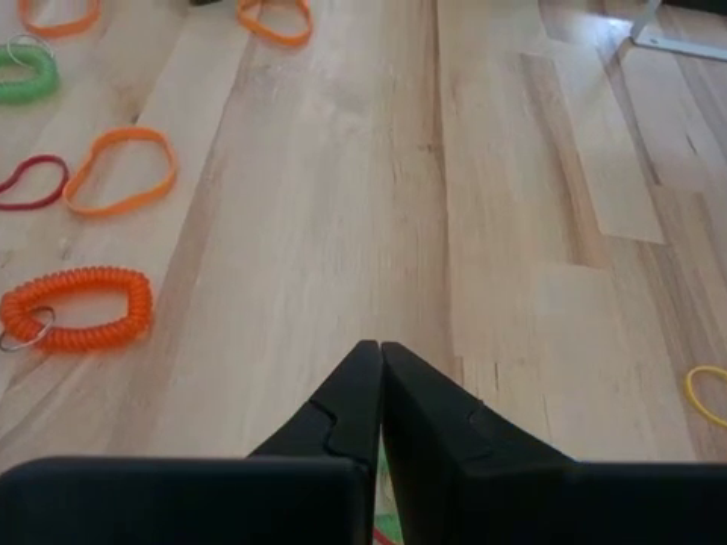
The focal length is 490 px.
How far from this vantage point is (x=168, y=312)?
8.56 inches

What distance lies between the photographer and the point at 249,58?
0.329m

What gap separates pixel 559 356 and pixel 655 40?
1.137 feet

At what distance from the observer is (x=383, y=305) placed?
240 mm

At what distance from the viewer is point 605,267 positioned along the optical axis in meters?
0.279

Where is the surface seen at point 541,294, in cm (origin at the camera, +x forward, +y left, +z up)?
(26.1, -9.3, -1.1)

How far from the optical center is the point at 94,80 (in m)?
0.292

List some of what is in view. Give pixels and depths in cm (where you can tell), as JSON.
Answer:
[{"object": "orange band", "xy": [120, 168]}, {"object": "orange coil", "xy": [76, 309], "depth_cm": 20.9}, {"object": "green coil", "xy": [8, 71], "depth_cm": 28.1}]

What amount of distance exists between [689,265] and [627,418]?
0.116 m

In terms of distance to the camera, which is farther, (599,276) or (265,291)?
(599,276)

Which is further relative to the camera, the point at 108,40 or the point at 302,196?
the point at 108,40

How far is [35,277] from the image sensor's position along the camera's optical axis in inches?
8.45

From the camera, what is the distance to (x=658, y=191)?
12.75 inches

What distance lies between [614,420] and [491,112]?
211mm

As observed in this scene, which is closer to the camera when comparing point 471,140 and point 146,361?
point 146,361

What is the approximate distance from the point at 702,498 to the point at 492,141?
312mm

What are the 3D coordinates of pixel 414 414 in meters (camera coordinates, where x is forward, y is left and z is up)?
(0.075, -0.008, -0.022)

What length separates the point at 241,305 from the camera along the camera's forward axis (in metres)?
0.226
